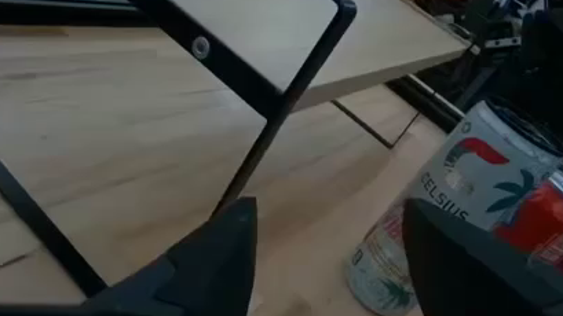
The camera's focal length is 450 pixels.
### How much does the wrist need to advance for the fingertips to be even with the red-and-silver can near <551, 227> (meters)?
0.182 m

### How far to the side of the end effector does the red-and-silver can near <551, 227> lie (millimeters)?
right: 175 mm

